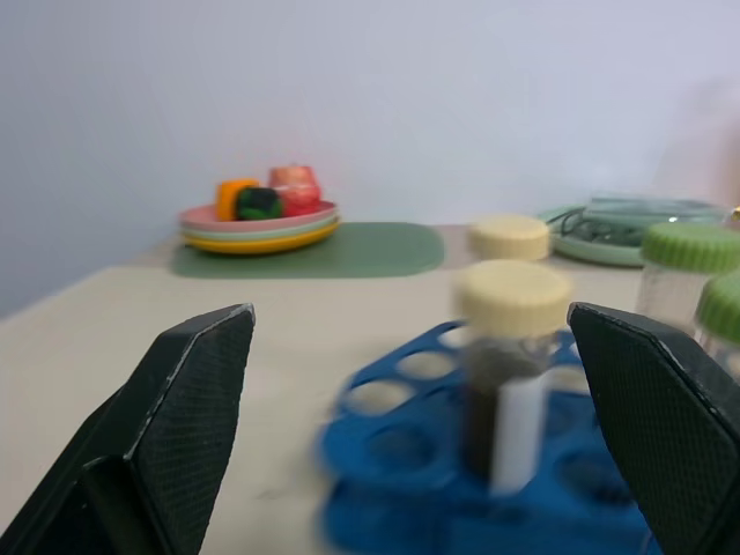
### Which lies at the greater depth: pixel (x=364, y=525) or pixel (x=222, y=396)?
pixel (x=364, y=525)

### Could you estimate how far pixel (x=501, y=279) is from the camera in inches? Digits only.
5.7

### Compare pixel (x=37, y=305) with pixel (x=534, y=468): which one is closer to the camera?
pixel (x=534, y=468)

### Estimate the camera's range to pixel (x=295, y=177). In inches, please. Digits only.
23.0

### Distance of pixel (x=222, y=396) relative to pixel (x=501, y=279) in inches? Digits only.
3.7

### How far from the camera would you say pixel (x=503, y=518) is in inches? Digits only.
5.8

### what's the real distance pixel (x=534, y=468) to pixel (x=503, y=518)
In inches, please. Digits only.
0.8

